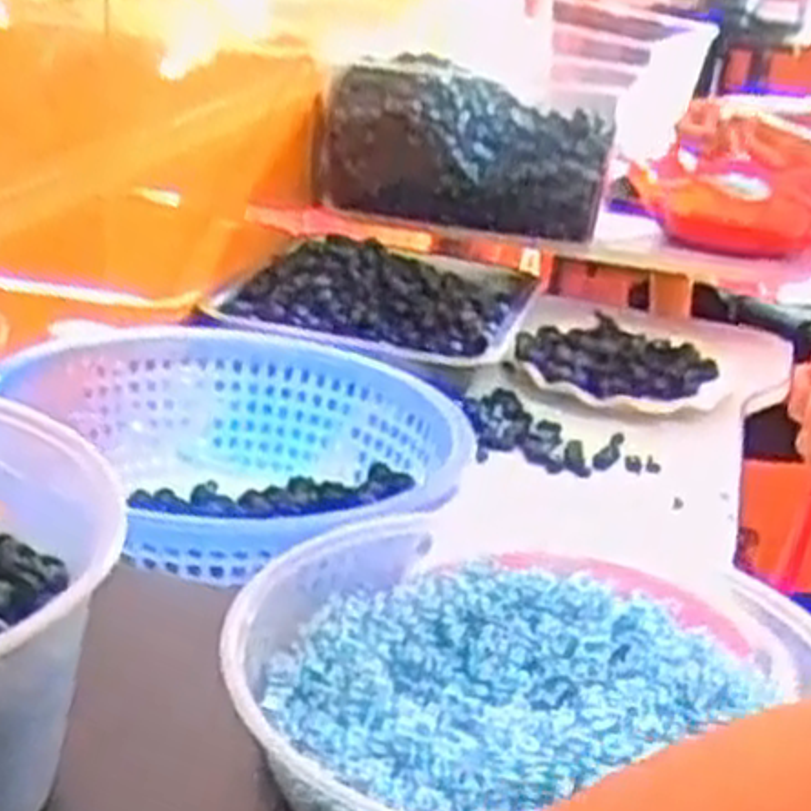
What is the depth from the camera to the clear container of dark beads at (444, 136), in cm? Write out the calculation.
Edge pixels: (316, 121), (609, 172)
Physical size across the view: about 27.4 cm
Apparent size = sqrt((609 - 316)^2 + (172 - 121)^2) = 297 px
Focal length: about 1370 px
Depth = focal length * physical size / apparent size = 1370 * 27.4 / 297 = 126.4 cm
